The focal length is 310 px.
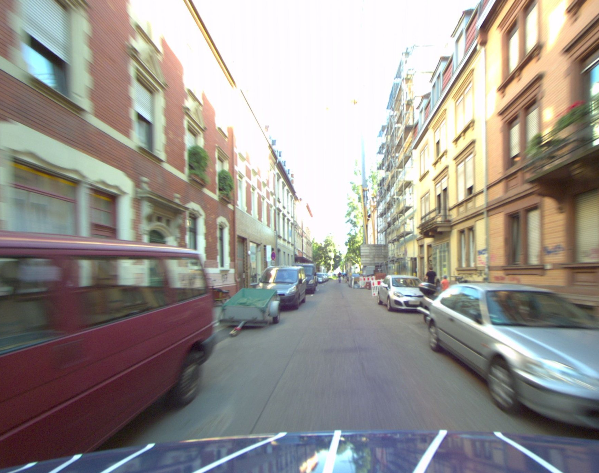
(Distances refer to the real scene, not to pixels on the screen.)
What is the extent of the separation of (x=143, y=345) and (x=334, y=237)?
239 ft

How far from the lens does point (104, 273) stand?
2.73 meters

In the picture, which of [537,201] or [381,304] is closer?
[537,201]

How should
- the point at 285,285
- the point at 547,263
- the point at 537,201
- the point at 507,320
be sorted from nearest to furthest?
1. the point at 507,320
2. the point at 547,263
3. the point at 537,201
4. the point at 285,285

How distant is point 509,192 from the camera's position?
35.1 feet

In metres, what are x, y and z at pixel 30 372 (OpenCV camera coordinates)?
(-1.57, 0.82, 1.98)

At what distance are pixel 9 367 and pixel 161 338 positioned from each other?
1.29 meters

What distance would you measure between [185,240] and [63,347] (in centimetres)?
1058

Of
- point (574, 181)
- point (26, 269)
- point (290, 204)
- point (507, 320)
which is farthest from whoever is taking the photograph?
point (290, 204)

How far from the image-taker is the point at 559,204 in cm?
788

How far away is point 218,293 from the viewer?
13583mm

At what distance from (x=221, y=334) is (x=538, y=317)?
746cm

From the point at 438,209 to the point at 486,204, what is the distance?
6.83 meters

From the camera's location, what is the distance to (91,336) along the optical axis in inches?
147

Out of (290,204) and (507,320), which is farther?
(290,204)

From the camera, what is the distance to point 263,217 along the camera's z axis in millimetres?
26033

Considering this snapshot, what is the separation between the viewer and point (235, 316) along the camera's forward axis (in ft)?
28.8

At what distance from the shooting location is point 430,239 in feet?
65.9

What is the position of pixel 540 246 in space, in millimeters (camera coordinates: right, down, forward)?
(7509, 282, 8809)

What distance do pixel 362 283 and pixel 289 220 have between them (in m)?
12.0

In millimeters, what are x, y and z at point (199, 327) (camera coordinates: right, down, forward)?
(-1259, 1194, 4126)

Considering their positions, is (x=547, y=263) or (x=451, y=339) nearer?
(x=451, y=339)

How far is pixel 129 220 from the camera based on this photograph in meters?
9.36
